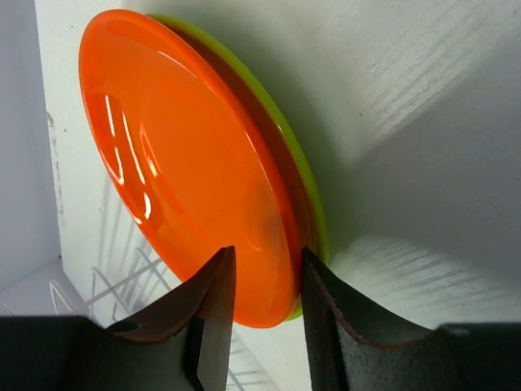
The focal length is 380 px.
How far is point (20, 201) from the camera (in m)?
0.54
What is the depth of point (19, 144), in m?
0.43
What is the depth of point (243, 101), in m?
0.12
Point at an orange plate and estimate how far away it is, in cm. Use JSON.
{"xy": [189, 163], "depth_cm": 18.8}
